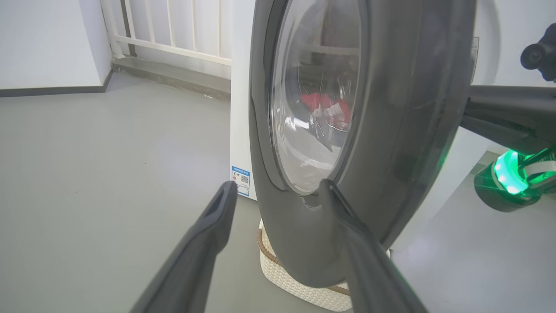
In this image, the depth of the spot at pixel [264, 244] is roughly 47.0 centimeters.
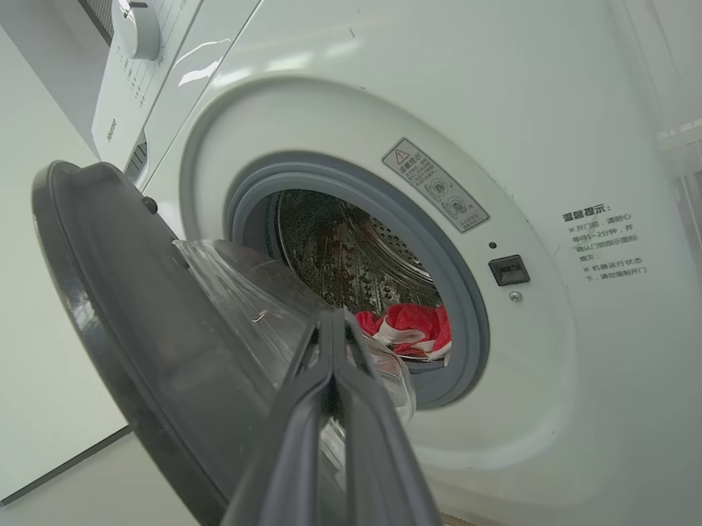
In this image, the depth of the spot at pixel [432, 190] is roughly 25.5 centimeters.
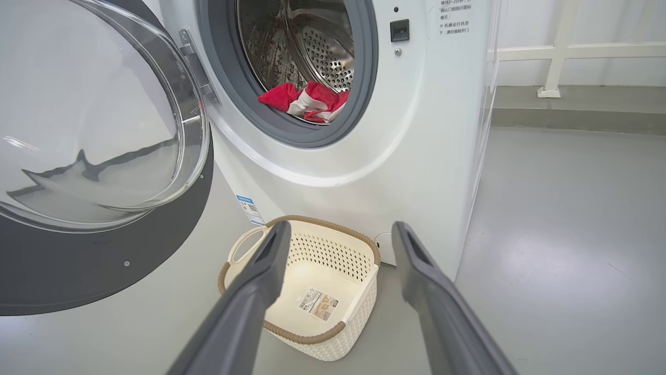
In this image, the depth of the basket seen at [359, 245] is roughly 51.2 centimeters.
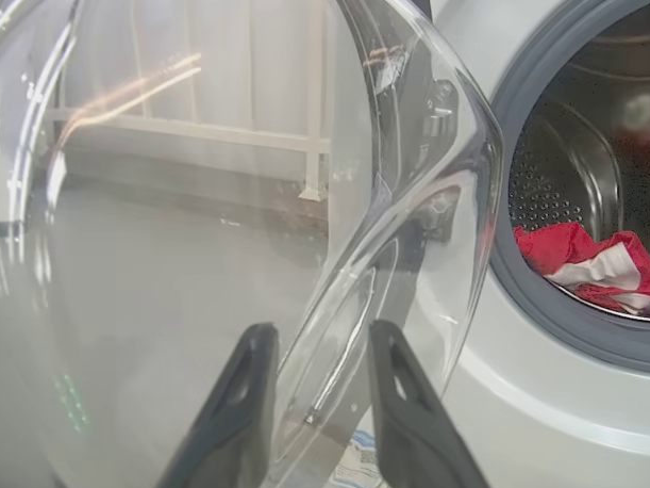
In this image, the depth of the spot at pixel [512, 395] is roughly 50.9 centimeters.
